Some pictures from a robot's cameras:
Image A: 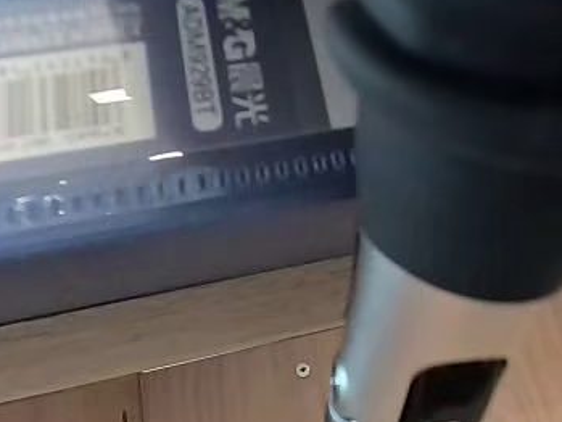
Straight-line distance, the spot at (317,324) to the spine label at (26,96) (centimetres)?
5.8 centimetres
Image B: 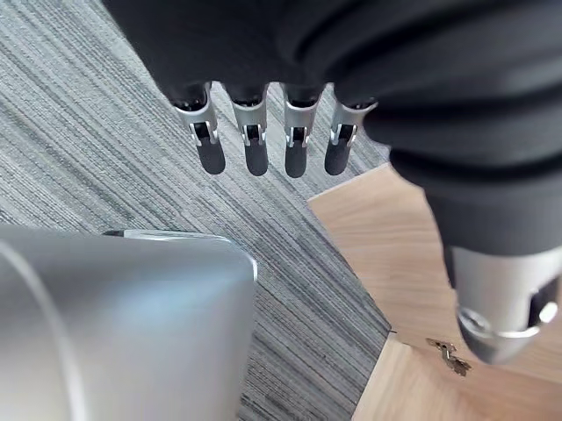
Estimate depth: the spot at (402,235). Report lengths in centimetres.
45.5 centimetres
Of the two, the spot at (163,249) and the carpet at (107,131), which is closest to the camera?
the spot at (163,249)
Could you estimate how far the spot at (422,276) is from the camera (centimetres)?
47.7 centimetres
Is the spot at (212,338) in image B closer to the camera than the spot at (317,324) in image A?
no
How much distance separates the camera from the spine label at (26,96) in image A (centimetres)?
7.3 centimetres
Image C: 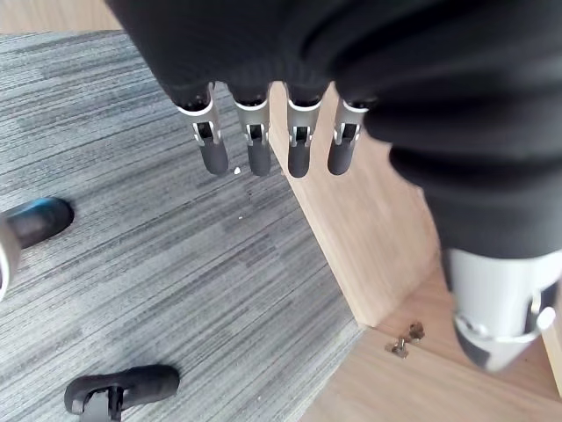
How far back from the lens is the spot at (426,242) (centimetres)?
81.1 centimetres
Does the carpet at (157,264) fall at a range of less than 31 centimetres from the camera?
no
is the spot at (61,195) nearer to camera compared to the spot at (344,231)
yes
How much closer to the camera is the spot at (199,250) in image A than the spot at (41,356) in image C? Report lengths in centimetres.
38.2 centimetres
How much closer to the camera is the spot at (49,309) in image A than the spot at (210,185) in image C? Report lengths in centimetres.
52.2 centimetres
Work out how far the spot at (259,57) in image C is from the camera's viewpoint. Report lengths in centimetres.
6.1 centimetres
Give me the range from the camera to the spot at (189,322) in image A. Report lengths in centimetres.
8.8 centimetres
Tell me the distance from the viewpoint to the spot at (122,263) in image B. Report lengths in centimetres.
12.9 centimetres
